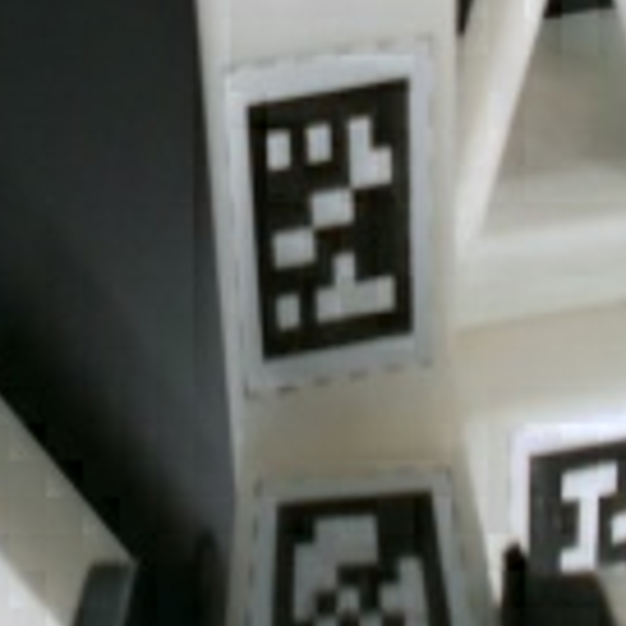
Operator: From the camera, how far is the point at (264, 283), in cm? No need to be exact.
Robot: 9 centimetres.
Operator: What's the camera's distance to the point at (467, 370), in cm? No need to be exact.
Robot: 10 centimetres.
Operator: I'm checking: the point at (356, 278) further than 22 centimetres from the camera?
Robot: No.
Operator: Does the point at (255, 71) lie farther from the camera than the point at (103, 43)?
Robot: No.
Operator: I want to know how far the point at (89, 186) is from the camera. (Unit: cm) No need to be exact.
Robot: 19 centimetres.
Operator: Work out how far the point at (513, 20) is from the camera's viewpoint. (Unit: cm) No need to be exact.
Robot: 9 centimetres.
